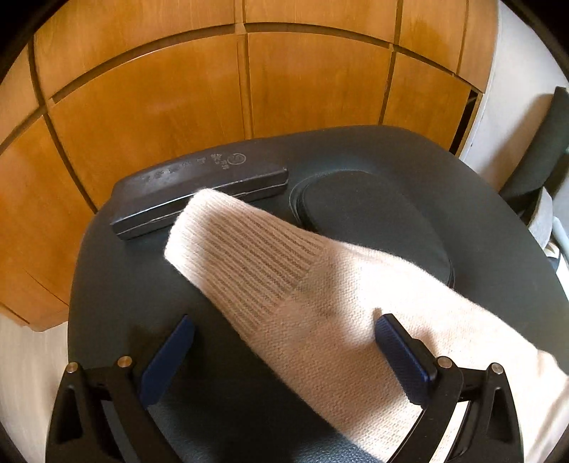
* **sensor-to-dark table at [125, 284] distance:** 11.9 centimeters
* **distance from camera to the point at [400, 220]:** 15.4 centimeters
* **depth of the point at [336, 334]:** 9.8 centimeters
* **measured distance the dark table at [125, 284] to the point at [346, 391]:** 14.8 centimeters
* **deeper object, the point at [408, 224] vs the point at [214, 94]:** the point at [214, 94]
* **the point at [375, 172] z distance from camera:** 19.4 centimeters
* **depth at the point at [346, 391]:** 8.3 centimeters
